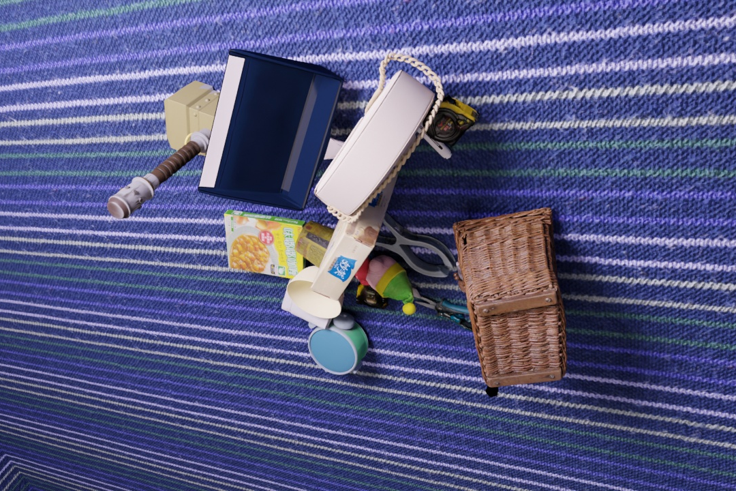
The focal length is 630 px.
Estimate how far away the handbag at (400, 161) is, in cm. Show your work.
Edge pixels: (414, 57), (351, 222)
Real span ≈ 26.0 cm
Span in the image = √((414 - 351)² + (222 - 57)²) = 177 px
Distance from the camera = focal length × real span / span in the image = 630 × 26.0 / 177 = 92.5 cm
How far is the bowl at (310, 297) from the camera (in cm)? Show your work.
Edge pixels: (301, 271), (331, 318)
Real span ≈ 11.4 cm
Span in the image = √((331 - 301)² + (318 - 271)²) = 56 px
Distance from the camera = focal length × real span / span in the image = 630 × 11.4 / 56 = 128.2 cm
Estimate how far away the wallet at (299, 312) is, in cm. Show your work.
Edge pixels: (282, 299), (327, 327)
Real span ≈ 11.4 cm
Span in the image = √((327 - 282)² + (327 - 299)²) = 53 px
Distance from the camera = focal length × real span / span in the image = 630 × 11.4 / 53 = 135.5 cm
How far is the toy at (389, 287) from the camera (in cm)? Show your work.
Edge pixels: (355, 277), (415, 306)
Real span ≈ 12.6 cm
Span in the image = √((415 - 355)² + (306 - 277)²) = 67 px
Distance from the camera = focal length × real span / span in the image = 630 × 12.6 / 67 = 118.5 cm
